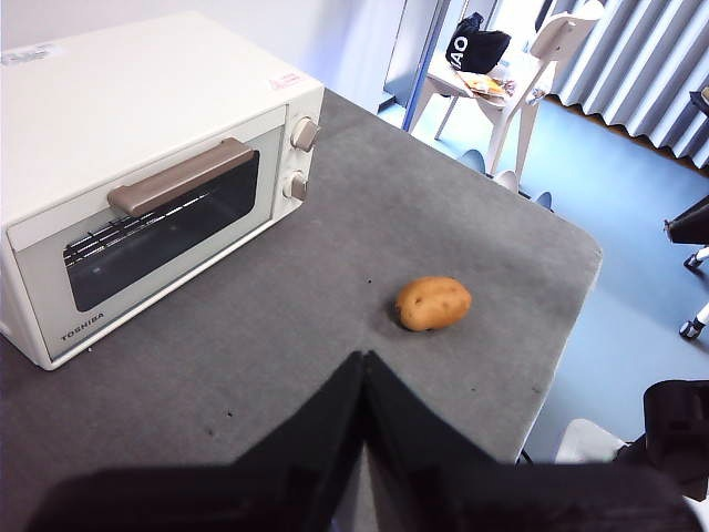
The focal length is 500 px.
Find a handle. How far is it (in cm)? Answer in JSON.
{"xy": [136, 198], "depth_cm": 38.8}
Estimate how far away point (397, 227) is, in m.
0.741
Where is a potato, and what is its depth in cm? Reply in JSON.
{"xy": [432, 302], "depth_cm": 58.0}
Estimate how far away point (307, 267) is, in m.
0.644
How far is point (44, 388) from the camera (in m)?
0.462
